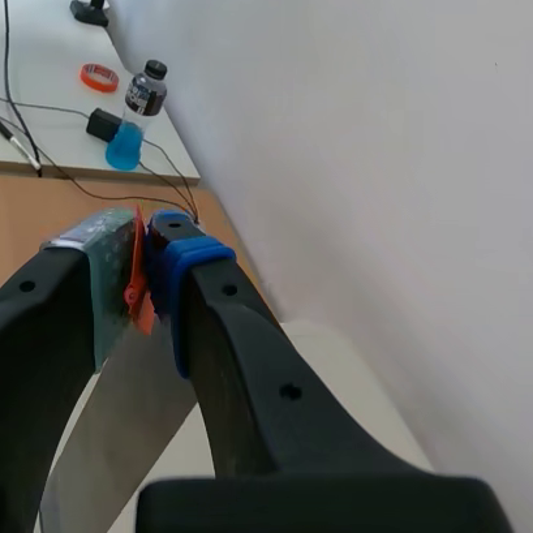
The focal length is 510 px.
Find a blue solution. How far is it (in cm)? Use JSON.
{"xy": [125, 147], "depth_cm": 99.2}
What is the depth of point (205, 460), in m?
0.419
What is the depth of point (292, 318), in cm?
87.8
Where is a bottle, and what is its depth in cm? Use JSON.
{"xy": [146, 97], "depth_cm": 90.4}
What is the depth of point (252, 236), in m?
0.980
